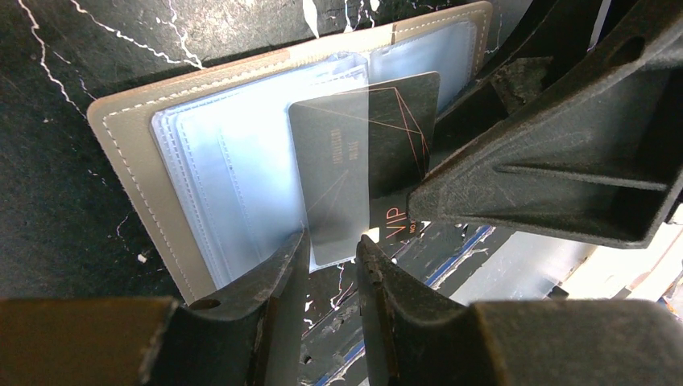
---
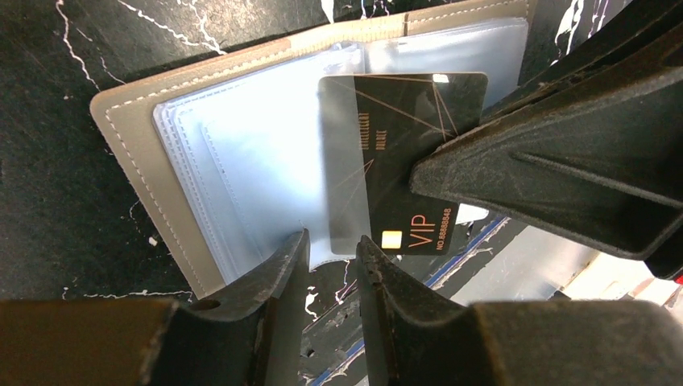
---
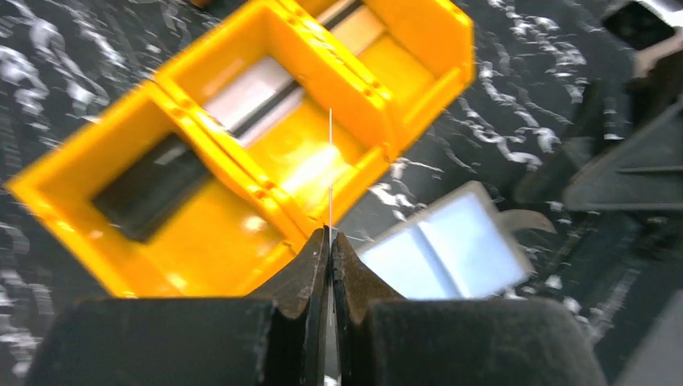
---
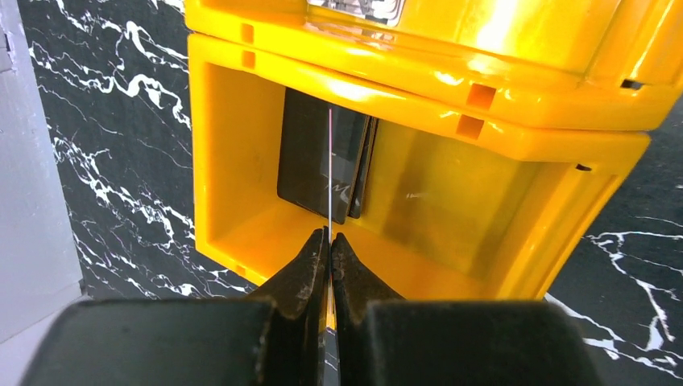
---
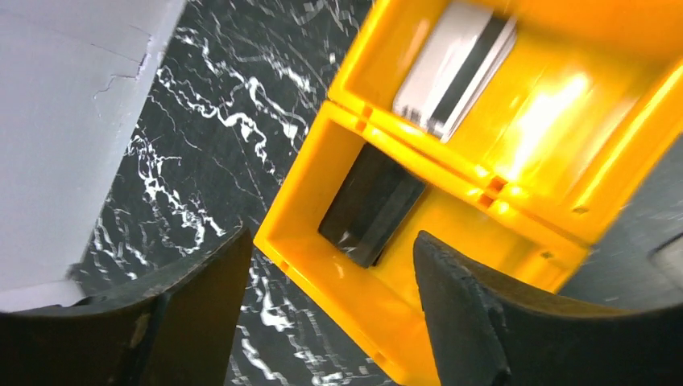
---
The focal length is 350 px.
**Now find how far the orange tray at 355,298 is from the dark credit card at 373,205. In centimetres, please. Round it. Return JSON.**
{"estimate_cm": 8}

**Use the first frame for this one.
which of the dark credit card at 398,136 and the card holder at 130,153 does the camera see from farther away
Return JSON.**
{"estimate": "dark credit card"}

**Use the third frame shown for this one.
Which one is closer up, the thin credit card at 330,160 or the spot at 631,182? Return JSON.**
{"estimate": "spot at 631,182"}

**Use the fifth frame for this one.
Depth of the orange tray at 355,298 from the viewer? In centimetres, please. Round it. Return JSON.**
{"estimate_cm": 25}

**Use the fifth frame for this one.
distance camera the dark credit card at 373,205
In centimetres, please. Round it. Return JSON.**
{"estimate_cm": 28}

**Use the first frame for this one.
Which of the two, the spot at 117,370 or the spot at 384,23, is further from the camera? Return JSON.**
{"estimate": "spot at 384,23"}

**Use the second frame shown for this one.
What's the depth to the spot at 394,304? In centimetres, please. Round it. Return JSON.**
{"estimate_cm": 7}

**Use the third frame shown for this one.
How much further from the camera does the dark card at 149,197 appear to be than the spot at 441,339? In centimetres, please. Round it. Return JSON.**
{"estimate_cm": 27}

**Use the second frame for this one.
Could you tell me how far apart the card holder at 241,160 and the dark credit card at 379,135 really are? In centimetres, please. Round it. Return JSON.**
{"estimate_cm": 5}

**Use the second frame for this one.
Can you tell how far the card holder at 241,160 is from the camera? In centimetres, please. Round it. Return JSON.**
{"estimate_cm": 11}

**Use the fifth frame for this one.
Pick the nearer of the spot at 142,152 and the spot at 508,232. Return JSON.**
{"estimate": "spot at 508,232"}

